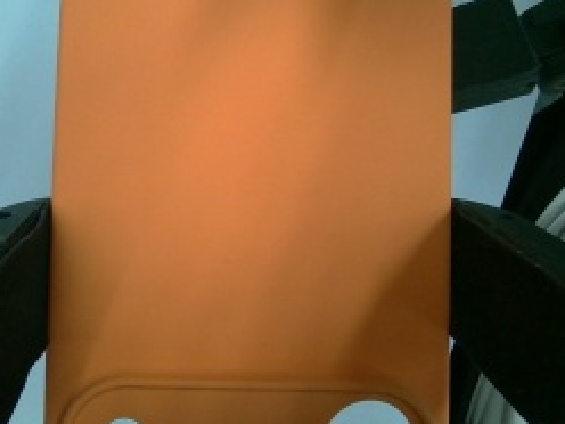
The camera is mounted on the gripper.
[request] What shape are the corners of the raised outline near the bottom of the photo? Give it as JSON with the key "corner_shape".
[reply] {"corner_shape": "rounded"}
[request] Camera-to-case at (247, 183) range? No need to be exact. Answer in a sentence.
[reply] That's 8 cm.
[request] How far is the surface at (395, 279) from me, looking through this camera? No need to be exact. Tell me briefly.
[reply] About 9 cm from the camera.
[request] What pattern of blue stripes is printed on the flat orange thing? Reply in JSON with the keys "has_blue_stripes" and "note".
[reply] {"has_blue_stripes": false, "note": "The orange surface is plain, with no blue stripes printed on it."}
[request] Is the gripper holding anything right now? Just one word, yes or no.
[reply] Yes
